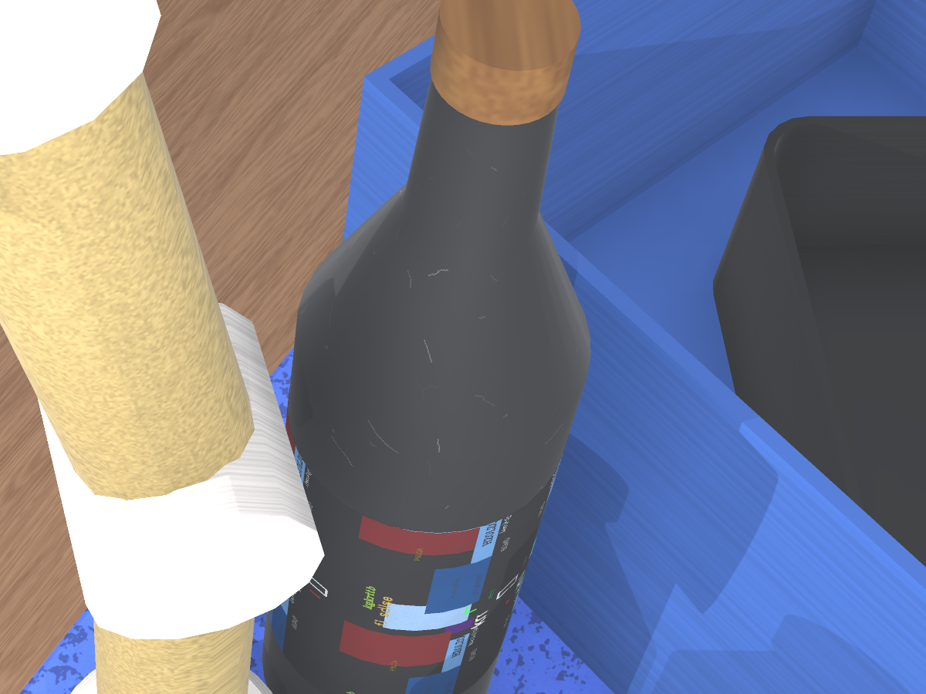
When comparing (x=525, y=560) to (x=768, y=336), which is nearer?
(x=525, y=560)

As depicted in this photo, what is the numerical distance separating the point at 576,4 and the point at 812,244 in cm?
18.5

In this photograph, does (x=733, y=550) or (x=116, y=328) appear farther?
(x=733, y=550)

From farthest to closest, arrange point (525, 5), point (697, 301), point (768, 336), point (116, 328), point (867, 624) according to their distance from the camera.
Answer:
point (697, 301) > point (768, 336) > point (867, 624) > point (525, 5) > point (116, 328)

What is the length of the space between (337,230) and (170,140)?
15.9cm

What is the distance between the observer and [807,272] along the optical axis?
30.65 inches

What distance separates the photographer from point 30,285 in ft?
1.21

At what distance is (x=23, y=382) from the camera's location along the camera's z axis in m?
1.48

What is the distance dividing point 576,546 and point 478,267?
19.2cm

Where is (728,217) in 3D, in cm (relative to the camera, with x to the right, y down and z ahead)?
(10.5, -5.1, 79.3)

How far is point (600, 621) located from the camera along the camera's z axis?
0.65m

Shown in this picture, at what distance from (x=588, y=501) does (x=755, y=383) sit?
5.05 inches

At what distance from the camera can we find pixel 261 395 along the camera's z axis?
47.0 cm

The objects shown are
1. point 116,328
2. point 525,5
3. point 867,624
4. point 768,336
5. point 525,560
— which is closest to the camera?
point 116,328

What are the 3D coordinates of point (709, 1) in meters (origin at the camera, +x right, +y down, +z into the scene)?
(0.087, -0.122, 0.714)

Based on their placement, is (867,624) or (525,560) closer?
(867,624)

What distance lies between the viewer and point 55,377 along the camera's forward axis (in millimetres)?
401

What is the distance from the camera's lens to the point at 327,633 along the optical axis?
1.917ft

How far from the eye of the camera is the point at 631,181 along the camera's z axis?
779mm

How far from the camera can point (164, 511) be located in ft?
1.44

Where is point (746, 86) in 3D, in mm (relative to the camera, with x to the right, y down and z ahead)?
(112, -103, 797)

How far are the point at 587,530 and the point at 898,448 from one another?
16.4 cm

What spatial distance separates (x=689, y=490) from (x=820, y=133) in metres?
0.20
